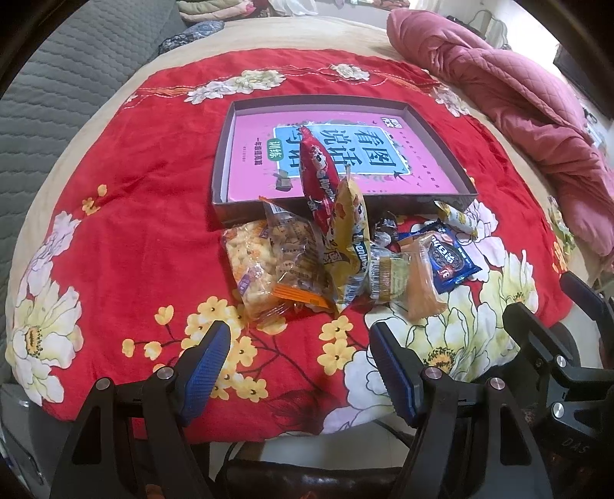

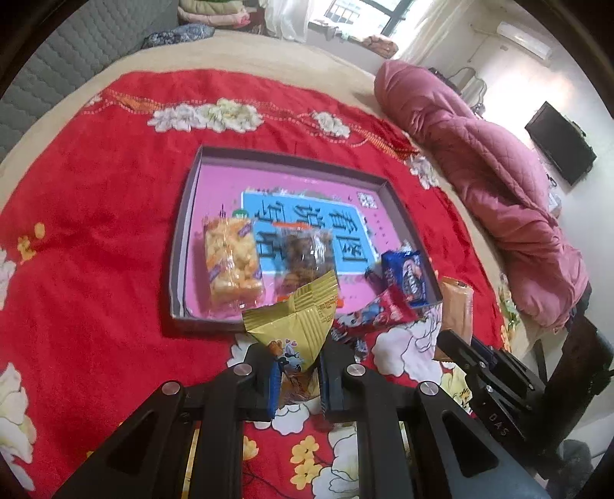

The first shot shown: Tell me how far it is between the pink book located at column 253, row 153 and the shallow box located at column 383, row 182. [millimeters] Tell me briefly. Just about 166 mm.
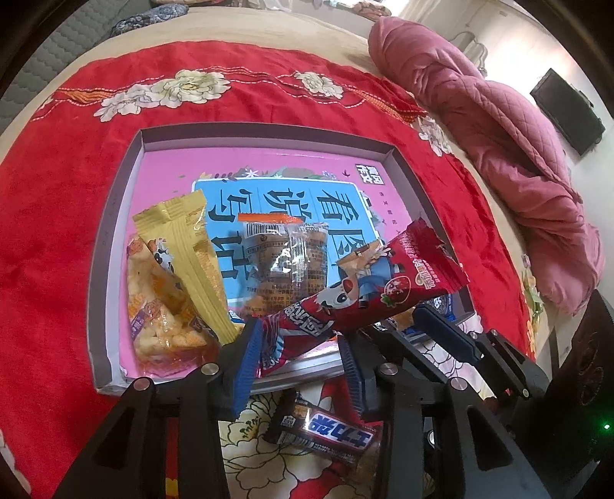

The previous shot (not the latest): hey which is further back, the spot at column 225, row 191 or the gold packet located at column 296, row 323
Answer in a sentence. It would be the spot at column 225, row 191.
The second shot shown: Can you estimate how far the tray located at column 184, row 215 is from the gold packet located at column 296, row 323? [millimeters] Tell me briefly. 179 mm or so.
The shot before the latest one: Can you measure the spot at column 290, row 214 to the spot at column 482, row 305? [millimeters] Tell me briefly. Roughly 384 mm in a straight line.
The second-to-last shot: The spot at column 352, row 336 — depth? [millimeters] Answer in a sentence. The camera is 193 mm from the spot at column 352, row 336.
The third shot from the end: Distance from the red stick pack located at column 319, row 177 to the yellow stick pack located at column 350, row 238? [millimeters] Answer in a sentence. I get 56 mm.
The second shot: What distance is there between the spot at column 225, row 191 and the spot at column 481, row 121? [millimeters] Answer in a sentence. It comes to 820 mm.
